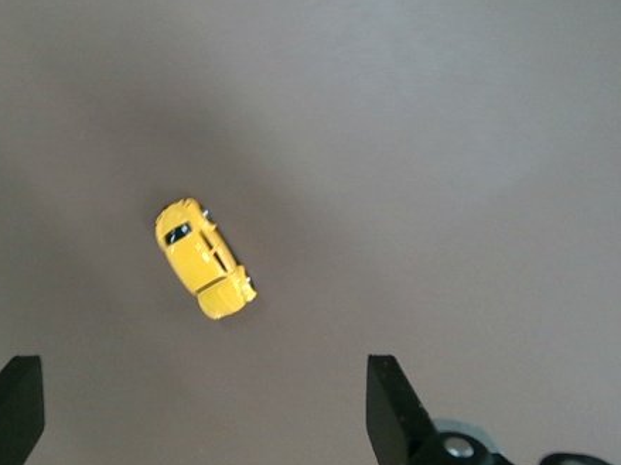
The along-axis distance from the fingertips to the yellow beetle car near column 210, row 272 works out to 10.8 inches.
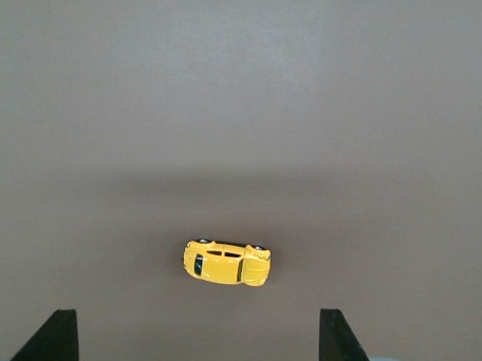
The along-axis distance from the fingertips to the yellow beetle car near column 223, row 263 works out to 12.2 inches.
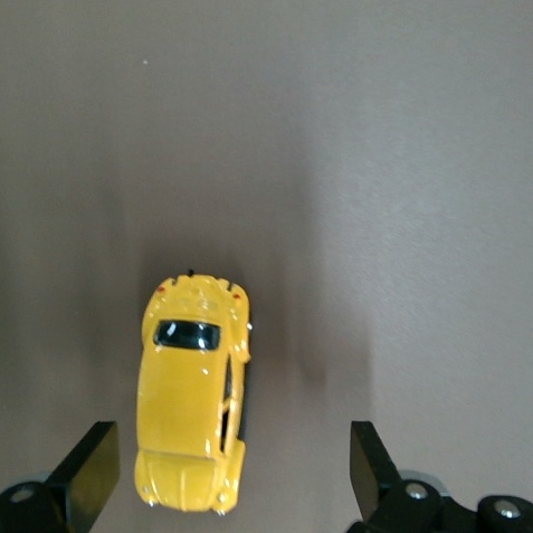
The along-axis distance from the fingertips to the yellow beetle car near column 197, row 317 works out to 0.5 inches.
